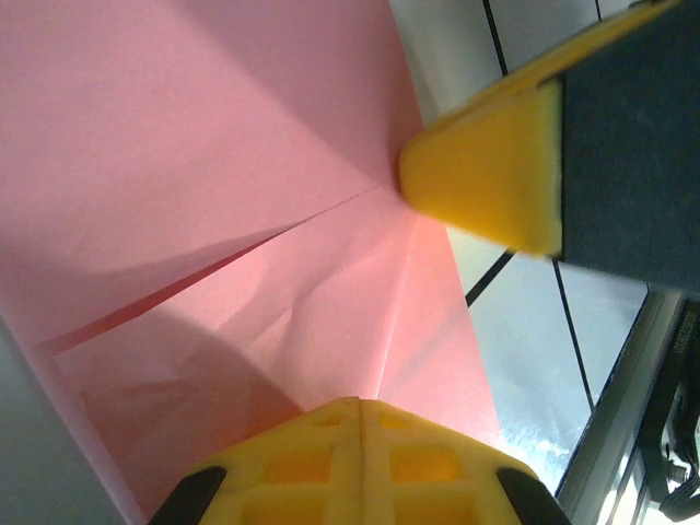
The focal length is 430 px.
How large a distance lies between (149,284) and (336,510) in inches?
1.76

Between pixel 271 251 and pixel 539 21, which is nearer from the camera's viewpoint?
pixel 271 251

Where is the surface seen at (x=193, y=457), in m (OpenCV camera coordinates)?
(-0.027, 0.034, 0.075)

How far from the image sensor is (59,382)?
6.2 cm

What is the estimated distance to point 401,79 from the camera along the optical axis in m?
0.110

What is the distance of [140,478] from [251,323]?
3.1cm

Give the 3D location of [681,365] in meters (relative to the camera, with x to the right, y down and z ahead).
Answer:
(0.211, 0.064, 0.271)

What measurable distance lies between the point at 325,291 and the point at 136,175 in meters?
0.044

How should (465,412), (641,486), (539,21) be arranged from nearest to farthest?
1. (465,412)
2. (539,21)
3. (641,486)

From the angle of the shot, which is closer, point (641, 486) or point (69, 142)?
point (69, 142)

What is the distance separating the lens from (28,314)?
6.0 centimetres

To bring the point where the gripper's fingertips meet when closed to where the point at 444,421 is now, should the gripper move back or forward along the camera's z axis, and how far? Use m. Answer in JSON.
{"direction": "forward", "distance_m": 0.029}

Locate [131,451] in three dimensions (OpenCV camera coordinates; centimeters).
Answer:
(-3.5, 3.0, 6.9)

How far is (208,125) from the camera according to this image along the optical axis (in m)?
0.077

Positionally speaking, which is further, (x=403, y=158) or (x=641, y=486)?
(x=641, y=486)

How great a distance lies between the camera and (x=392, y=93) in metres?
0.108

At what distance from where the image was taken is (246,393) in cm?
8.2

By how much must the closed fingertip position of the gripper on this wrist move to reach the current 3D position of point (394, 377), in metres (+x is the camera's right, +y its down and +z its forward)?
(0.010, -0.006, 0.015)

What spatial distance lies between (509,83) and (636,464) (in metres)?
0.238

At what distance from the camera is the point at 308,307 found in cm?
9.2

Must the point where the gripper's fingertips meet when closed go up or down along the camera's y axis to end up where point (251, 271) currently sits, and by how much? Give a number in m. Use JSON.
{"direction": "up", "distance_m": 0.033}

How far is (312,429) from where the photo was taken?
7.7cm

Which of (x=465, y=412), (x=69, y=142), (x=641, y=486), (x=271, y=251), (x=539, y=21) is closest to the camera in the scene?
(x=69, y=142)

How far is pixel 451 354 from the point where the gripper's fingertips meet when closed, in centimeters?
4.3

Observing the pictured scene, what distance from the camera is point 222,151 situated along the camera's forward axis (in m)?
0.079

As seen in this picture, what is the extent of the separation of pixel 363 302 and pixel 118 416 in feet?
0.179

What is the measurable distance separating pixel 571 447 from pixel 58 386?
0.621 feet
